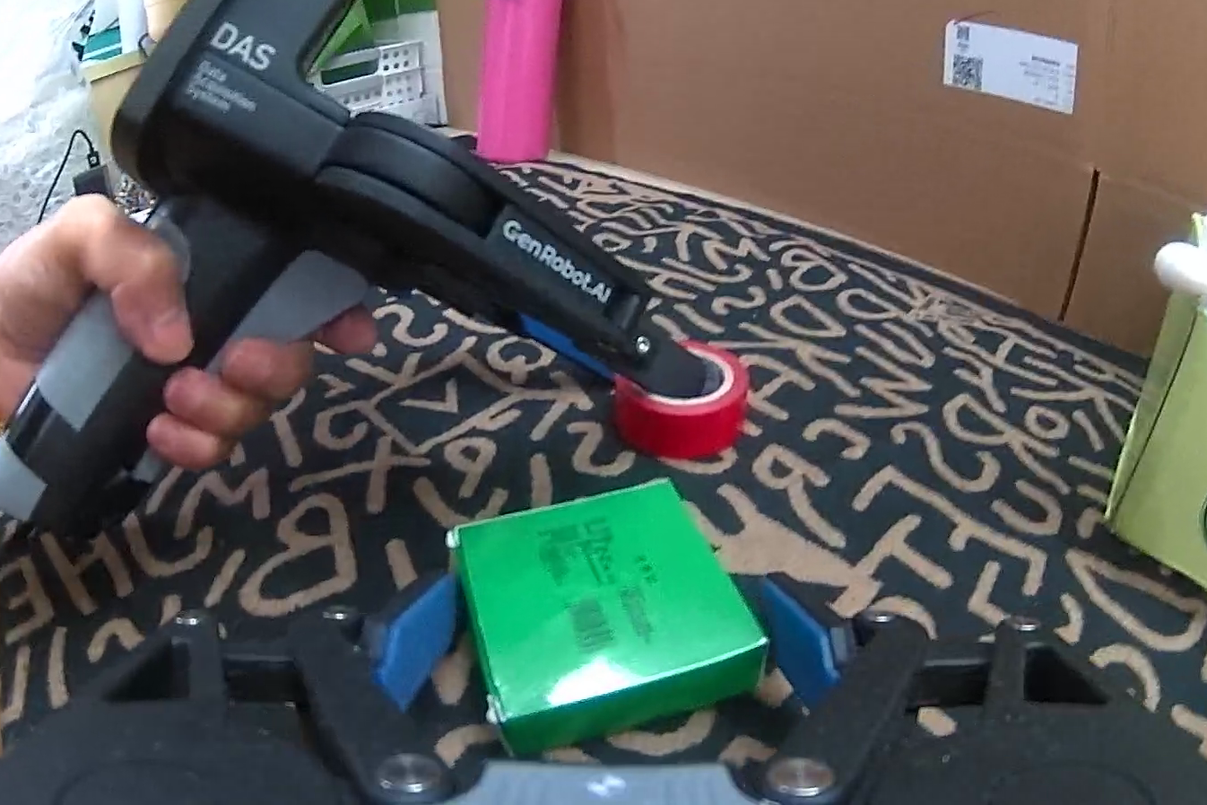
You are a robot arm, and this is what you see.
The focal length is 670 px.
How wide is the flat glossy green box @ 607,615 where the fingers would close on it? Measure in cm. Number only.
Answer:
5.5
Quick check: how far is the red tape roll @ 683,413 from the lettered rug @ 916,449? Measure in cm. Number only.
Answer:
9.0
